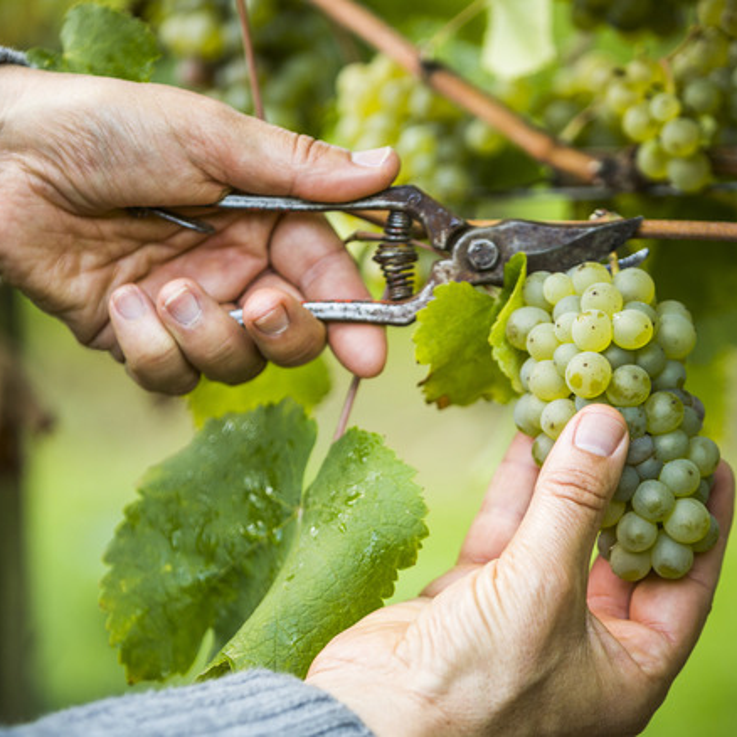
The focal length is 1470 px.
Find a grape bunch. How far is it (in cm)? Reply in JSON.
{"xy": [643, 387], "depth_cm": 46.1}
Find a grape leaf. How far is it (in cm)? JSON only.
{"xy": [244, 537], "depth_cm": 54.3}
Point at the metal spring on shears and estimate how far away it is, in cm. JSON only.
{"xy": [397, 256], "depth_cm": 54.3}
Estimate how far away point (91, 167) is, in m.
0.569
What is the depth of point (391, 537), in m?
0.498
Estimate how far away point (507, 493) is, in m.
0.531
